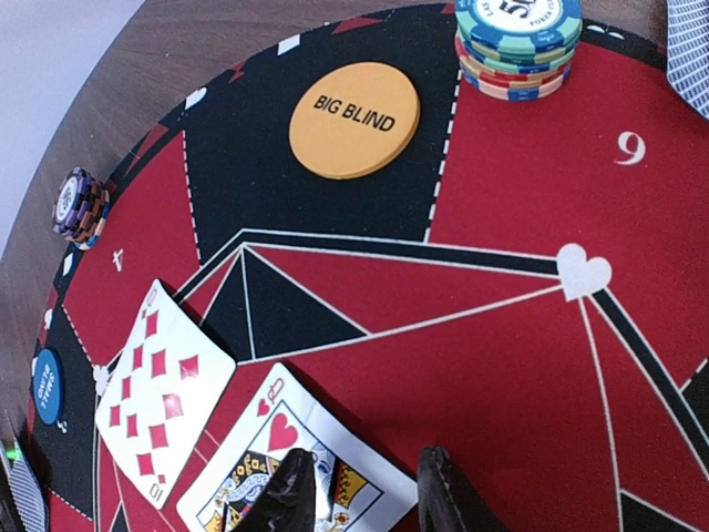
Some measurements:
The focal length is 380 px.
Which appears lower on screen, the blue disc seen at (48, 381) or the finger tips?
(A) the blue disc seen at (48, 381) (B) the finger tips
B
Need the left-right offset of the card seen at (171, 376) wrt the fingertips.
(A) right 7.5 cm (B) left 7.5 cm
B
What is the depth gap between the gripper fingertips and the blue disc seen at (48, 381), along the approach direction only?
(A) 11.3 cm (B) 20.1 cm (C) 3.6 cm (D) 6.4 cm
D
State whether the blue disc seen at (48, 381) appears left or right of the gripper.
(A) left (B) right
A
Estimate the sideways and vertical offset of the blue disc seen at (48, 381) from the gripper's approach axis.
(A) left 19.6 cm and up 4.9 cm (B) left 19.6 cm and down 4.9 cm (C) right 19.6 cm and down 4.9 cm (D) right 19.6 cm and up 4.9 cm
B
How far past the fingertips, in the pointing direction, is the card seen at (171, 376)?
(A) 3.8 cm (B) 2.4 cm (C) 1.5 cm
A
